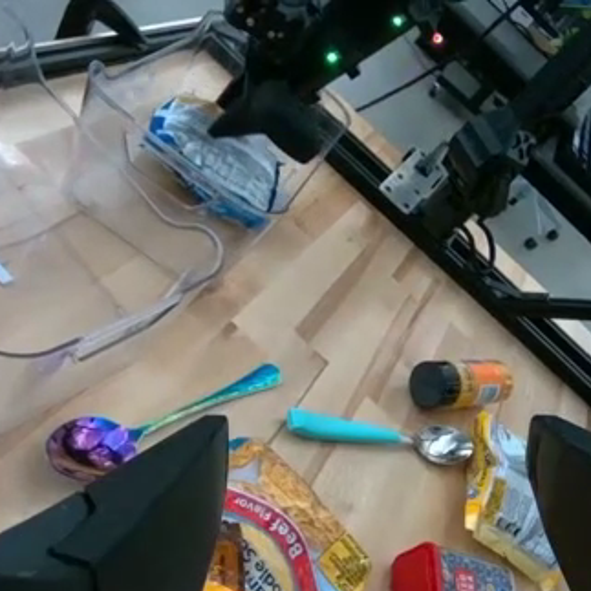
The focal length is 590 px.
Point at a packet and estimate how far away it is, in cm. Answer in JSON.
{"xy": [500, 518], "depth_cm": 48.8}
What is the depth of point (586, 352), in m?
0.80
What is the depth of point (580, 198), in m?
1.09
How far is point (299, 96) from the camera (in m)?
0.51
